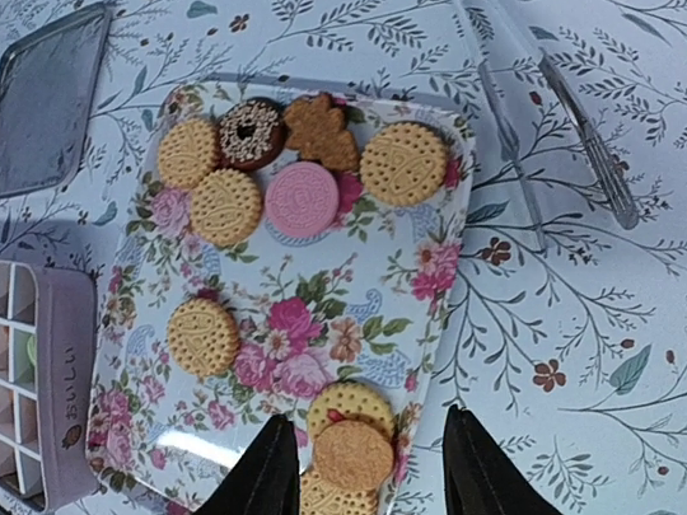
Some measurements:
Q1. Should the TCP slide left or right to align with the cookie @ x=403, y=167?
A. right
B. left
A1. A. right

Q2. Forward gap along the tool axis between gripper tips and the cookie @ x=403, y=167?
A. 75 cm
B. 35 cm
C. 7 cm
D. 16 cm
A2. D. 16 cm

